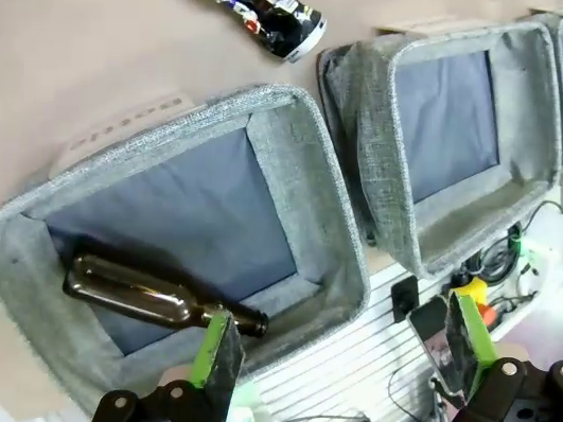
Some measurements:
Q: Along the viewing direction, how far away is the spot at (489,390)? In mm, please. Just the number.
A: 78
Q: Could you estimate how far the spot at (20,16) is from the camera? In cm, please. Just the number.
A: 25.3
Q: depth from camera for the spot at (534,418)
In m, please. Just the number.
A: 0.079
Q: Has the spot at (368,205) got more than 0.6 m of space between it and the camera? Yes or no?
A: No
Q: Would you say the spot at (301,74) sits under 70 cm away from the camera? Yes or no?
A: Yes
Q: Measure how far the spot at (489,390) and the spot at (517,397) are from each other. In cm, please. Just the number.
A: 1.2
